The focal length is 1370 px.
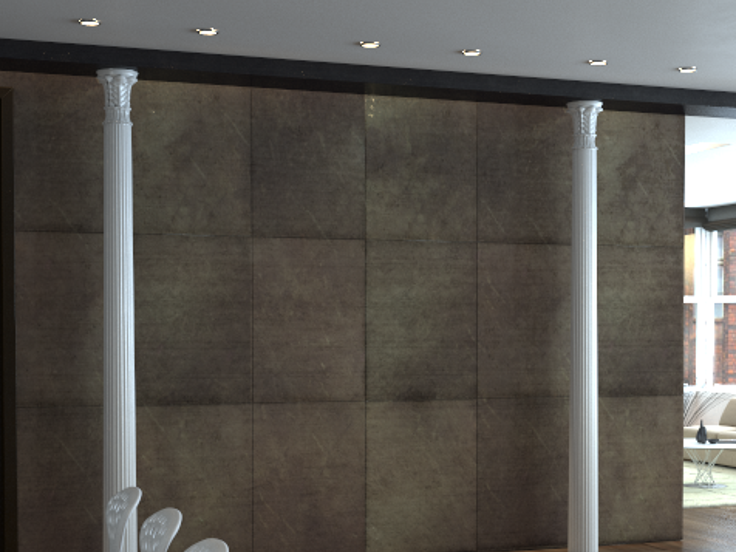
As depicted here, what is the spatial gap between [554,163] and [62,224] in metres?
3.17

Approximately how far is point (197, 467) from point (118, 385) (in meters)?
0.78

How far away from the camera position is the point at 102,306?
803 centimetres

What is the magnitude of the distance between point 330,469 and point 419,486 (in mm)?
606

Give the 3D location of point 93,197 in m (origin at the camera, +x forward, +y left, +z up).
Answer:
(8.04, 1.58, 0.45)

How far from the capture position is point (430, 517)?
8629mm

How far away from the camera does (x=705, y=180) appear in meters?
14.2

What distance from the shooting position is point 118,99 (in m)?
7.82

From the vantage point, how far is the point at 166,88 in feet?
26.9

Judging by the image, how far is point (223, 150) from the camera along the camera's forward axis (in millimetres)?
8290

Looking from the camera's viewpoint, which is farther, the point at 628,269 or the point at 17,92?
the point at 628,269

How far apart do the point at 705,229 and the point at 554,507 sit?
9.31m

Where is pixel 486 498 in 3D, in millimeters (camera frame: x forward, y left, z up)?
(8756, -763, -1437)

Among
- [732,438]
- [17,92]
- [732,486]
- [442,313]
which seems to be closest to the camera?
[17,92]

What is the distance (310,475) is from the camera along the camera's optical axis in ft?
27.5

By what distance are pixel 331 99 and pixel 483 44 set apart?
1324 millimetres

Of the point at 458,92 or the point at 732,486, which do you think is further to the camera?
the point at 732,486

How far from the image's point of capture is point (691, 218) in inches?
684

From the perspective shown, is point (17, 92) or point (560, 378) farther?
point (560, 378)

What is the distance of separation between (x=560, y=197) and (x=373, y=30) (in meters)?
2.31

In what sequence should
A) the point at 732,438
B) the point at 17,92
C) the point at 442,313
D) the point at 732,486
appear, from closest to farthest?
1. the point at 17,92
2. the point at 442,313
3. the point at 732,486
4. the point at 732,438

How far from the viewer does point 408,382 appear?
862 cm

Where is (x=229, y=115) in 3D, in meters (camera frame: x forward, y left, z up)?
(8.31, 0.82, 0.95)
